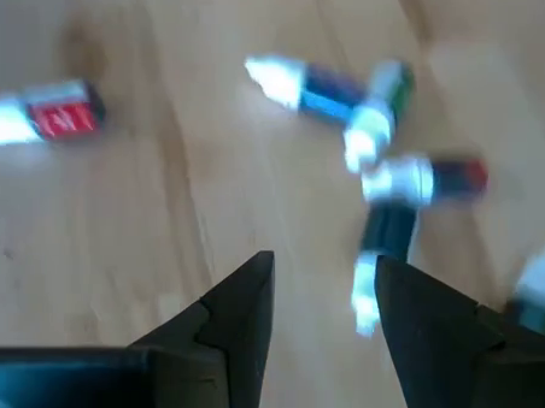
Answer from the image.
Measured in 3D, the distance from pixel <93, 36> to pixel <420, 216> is 17.2 centimeters.
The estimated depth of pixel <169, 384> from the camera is 3.6 centimeters.
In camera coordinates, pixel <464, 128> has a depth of 18.7 centimeters.
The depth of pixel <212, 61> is 18.8 centimeters.
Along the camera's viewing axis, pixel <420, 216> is 16.9 centimeters out.
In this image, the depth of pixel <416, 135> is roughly 18.3 centimeters.
